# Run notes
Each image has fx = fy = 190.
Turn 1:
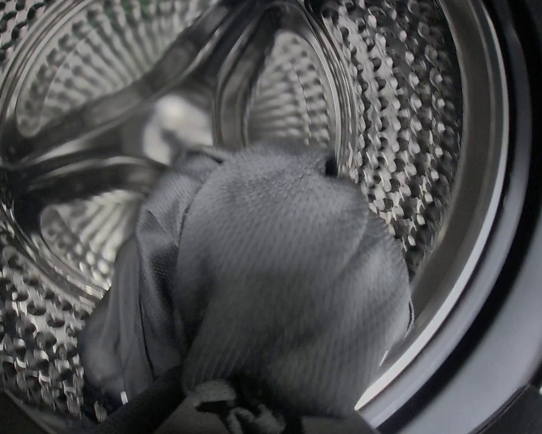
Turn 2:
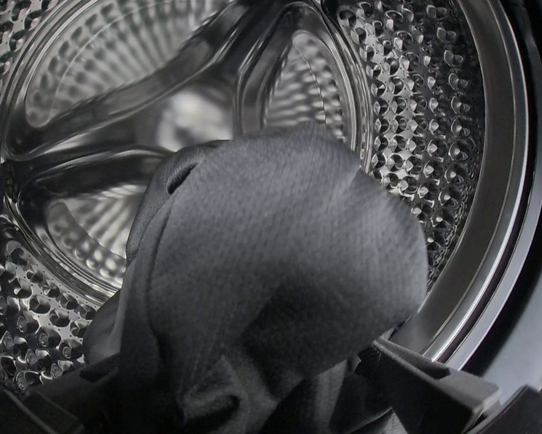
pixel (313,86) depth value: 296 mm
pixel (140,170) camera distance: 161 mm
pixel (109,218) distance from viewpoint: 176 mm
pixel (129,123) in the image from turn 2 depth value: 143 mm
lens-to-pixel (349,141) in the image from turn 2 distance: 314 mm
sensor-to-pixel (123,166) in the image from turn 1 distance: 157 mm
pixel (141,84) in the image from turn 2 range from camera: 137 mm
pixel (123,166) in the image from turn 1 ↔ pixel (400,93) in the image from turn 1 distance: 325 mm
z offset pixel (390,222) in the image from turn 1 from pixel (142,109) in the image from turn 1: 92 mm
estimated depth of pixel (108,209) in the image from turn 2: 171 mm
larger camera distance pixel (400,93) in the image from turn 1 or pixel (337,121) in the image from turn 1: pixel (337,121) in the image from turn 1
